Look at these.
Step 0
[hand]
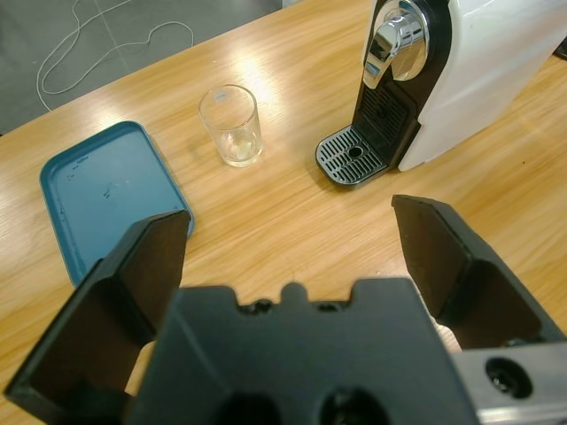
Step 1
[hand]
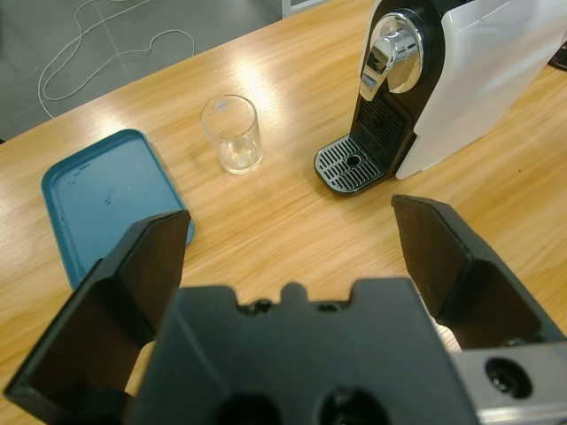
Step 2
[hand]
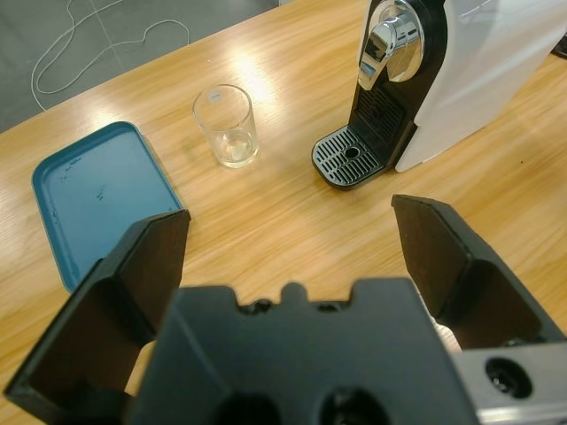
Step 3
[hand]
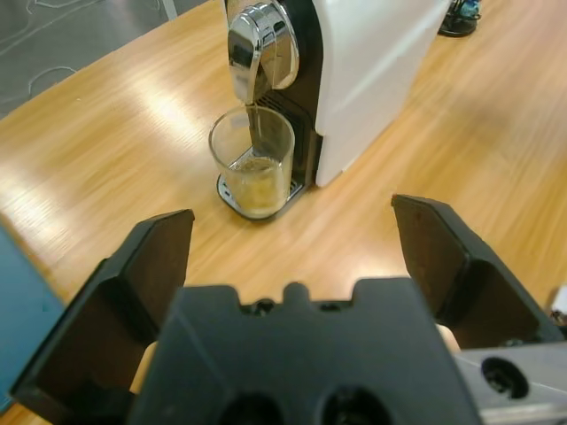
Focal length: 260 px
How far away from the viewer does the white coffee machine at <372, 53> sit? 0.198m from the camera.
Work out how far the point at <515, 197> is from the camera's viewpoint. That's 0.331m.
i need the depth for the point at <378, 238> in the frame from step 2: It's about 0.339m away.
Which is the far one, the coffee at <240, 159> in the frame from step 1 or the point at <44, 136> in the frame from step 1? The point at <44, 136> in the frame from step 1 lies farther out.
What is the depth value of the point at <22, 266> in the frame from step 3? Estimated at 0.278m.
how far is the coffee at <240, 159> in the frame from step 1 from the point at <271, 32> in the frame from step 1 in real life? Estimated: 0.320m.
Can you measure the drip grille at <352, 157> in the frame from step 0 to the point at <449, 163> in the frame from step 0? Straight line: 0.145m.
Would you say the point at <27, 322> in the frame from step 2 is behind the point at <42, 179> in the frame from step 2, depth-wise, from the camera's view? Nope.
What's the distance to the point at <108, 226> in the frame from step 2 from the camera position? 0.360m from the camera.
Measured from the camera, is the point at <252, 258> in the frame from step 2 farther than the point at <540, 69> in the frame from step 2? Nope.
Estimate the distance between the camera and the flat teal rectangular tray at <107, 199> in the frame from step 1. Somewhere near 0.387m.
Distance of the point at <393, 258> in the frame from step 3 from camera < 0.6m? Yep.
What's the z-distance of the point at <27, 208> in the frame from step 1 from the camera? About 0.388m from the camera.
